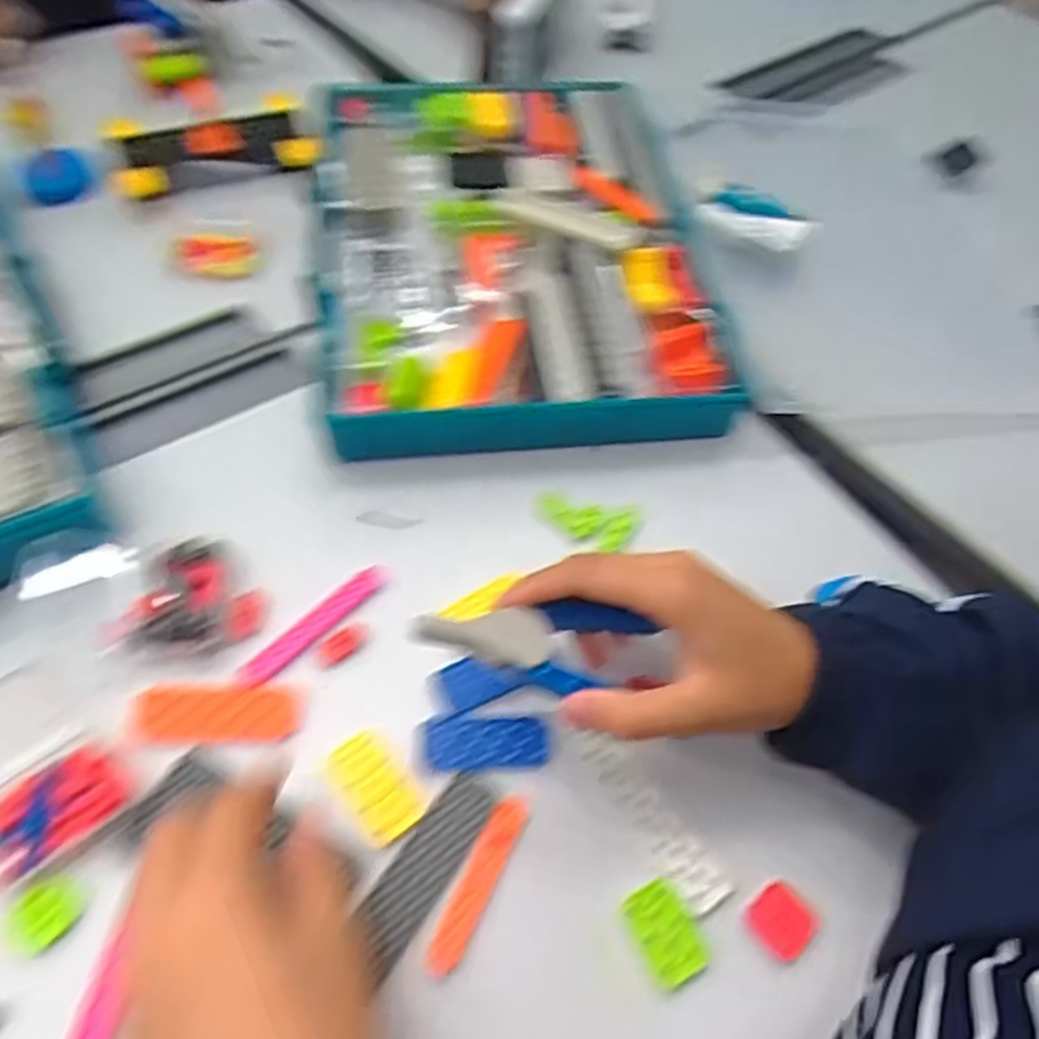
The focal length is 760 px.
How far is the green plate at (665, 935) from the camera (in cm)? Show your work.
Edge pixels: (641, 885), (689, 982)
True span ~ 4.6 cm
Span in the image = sqrt((689 - 641)**2 + (982 - 885)**2) = 108 px
Depth = focal length * true span / span in the image = 760 * 4.6 / 108 = 32.4 cm
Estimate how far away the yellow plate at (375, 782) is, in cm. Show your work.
Edge pixels: (341, 742), (408, 831)
True span ~ 5.1 cm
Span in the image = sqrt((408 - 341)**2 + (831 - 742)**2) = 111 px
Depth = focal length * true span / span in the image = 760 * 5.1 / 111 = 34.9 cm
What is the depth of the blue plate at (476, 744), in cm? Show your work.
Edge pixels: (419, 744), (551, 744)
True span ~ 6.3 cm
Span in the image = 551 - 419 = 132 px
Depth = focal length * true span / span in the image = 760 * 6.3 / 132 = 36.3 cm
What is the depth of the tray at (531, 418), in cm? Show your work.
Edge pixels: (321, 367), (736, 342)
True span ~ 29.7 cm
Span in the image = sqrt((736 - 321)**2 + (367 - 342)**2) = 416 px
Depth = focal length * true span / span in the image = 760 * 29.7 / 416 = 54.3 cm
